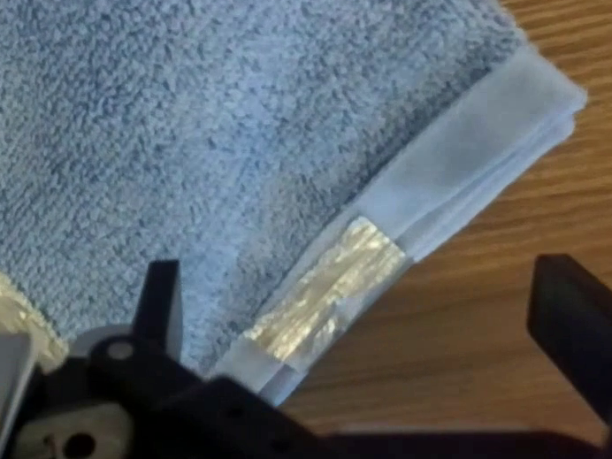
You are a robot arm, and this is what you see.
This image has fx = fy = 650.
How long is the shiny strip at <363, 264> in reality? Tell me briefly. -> 5.1cm end to end.
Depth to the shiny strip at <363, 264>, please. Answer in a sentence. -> It's 19.5cm away.
